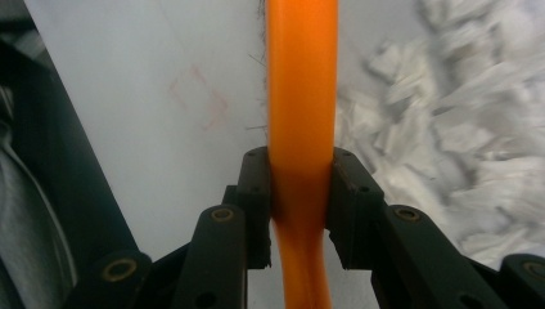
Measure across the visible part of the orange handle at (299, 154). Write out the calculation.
Actual size ≈ 2.1 cm
Opposite edges: (270, 154), (332, 154)
Size in the image = 332 - 270 = 62 px
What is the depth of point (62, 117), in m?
0.289
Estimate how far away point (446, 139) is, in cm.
15.0
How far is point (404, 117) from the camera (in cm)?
15.6
